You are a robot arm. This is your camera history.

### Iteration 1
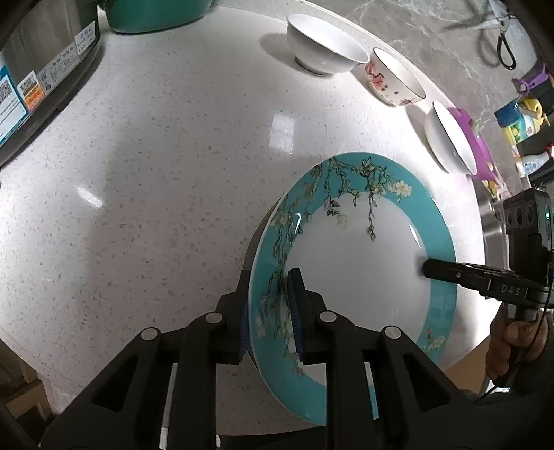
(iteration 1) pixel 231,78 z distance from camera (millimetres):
191

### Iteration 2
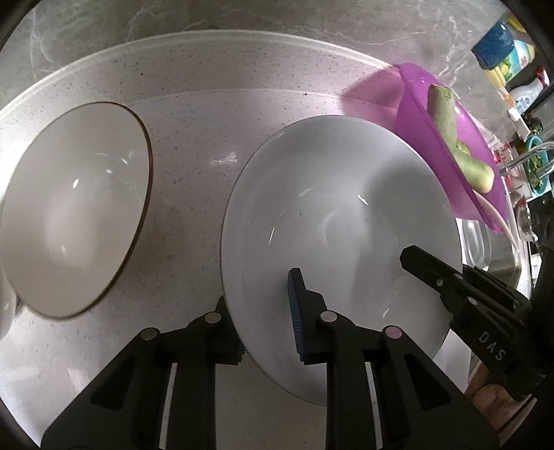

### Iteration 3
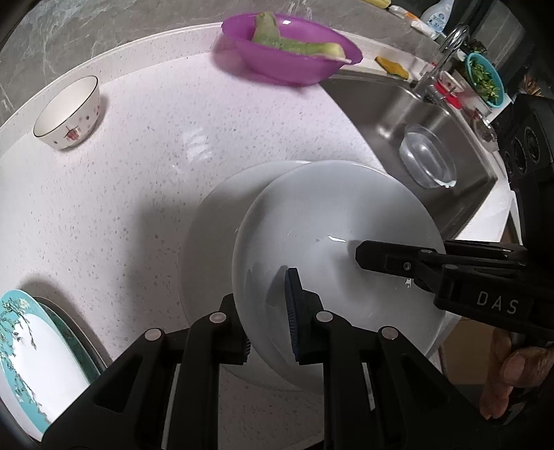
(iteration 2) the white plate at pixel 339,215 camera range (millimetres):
142
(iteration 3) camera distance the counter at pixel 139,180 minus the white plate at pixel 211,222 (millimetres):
24
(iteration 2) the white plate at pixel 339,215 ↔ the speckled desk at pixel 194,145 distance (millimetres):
110
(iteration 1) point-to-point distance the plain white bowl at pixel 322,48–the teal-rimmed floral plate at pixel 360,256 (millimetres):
239
